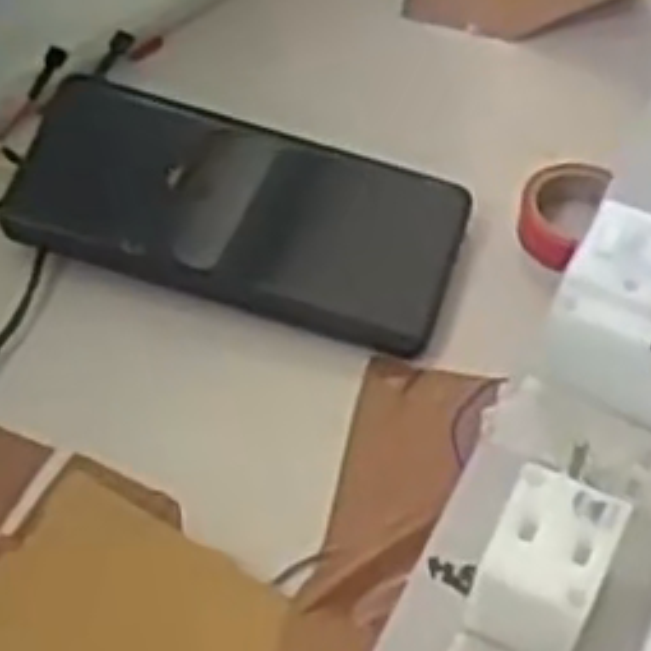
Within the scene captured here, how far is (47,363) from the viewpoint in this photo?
538 millimetres

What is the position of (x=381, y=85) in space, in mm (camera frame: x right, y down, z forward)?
(23, -98, 609)

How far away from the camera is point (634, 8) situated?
642mm

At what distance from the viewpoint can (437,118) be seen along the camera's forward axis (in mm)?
600

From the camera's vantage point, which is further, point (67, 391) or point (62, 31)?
point (62, 31)

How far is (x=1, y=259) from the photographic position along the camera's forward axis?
56.3 cm

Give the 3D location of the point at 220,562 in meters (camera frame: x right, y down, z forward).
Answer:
(-0.034, 0.078, 0.488)

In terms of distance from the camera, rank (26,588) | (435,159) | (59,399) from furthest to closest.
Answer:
(435,159) > (59,399) > (26,588)

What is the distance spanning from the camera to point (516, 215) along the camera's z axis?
59.3 cm

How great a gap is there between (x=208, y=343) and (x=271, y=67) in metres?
0.130

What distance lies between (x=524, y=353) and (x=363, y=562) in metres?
0.105

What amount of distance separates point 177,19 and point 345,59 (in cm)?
7.3

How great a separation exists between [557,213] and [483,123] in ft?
0.163

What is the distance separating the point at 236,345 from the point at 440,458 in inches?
3.41

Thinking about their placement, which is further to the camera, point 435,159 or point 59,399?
point 435,159

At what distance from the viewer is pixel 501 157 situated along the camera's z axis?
23.37 inches

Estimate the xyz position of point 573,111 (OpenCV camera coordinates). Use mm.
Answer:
(100, -87, 599)

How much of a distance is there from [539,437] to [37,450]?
0.608ft

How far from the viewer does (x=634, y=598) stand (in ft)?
1.358

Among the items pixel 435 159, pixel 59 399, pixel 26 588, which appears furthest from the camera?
pixel 435 159

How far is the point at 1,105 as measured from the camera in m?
0.607

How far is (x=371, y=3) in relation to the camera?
647 millimetres
